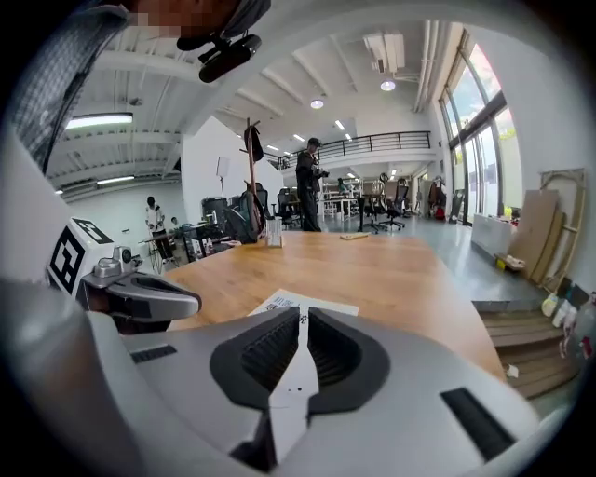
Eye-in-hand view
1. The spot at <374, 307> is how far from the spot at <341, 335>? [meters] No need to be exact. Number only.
0.24
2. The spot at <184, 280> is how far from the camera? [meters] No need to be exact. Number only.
0.40
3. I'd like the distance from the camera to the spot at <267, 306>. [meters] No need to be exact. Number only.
0.27
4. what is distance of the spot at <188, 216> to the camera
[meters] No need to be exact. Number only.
2.35
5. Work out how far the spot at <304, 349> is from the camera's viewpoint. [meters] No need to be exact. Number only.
0.18
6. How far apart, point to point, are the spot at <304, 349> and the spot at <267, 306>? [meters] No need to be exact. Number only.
0.12
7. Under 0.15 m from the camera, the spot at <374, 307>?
No.
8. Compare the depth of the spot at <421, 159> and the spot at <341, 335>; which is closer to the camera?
spot at <341, 335>
